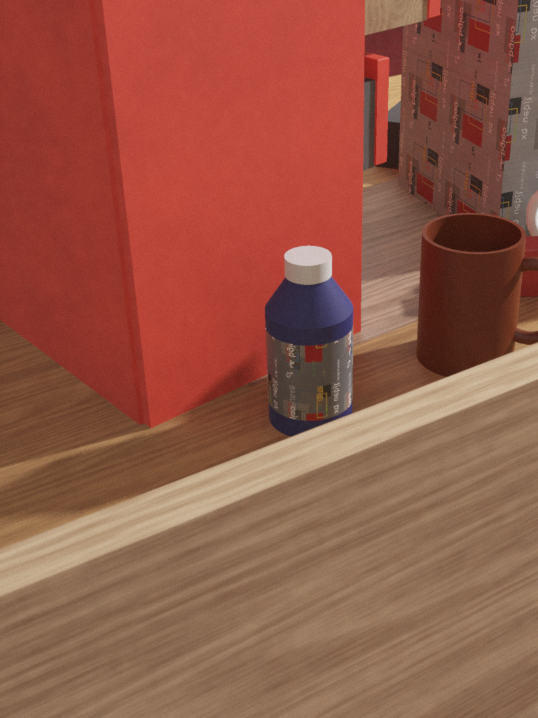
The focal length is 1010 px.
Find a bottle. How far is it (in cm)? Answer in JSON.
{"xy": [308, 345], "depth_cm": 63.8}
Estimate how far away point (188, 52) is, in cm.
59.8
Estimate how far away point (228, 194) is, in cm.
65.9
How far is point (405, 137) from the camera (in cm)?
103.4
